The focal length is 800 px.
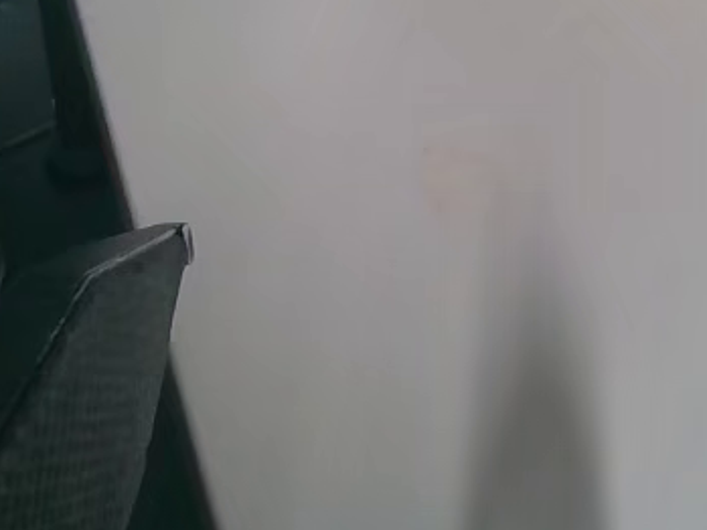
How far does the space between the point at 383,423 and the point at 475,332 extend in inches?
0.91

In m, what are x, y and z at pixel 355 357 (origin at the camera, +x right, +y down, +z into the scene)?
(0.001, 0.015, 0.133)

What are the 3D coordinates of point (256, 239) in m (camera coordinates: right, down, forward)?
(-0.017, -0.005, 0.143)

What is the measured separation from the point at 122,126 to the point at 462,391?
0.079 metres

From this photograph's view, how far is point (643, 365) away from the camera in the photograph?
139 millimetres

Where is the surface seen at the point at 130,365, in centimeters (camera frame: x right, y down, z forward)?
(-2.2, 1.0, 8.5)

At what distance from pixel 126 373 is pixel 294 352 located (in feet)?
0.167

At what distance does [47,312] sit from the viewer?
0.072 m

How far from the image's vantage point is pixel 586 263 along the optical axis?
0.149 m

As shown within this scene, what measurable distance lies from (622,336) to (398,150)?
55 mm

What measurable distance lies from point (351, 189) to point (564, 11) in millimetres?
74

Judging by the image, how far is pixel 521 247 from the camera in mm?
149

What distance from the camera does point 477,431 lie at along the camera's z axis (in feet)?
0.426

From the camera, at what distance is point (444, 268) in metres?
0.145

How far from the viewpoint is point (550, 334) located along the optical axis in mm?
140

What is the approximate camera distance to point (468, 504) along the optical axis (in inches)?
4.88

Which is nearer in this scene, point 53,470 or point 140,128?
point 53,470

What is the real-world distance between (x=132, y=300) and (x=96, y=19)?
0.332 ft

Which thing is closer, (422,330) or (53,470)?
(53,470)

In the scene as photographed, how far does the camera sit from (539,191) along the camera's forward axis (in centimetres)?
15.7
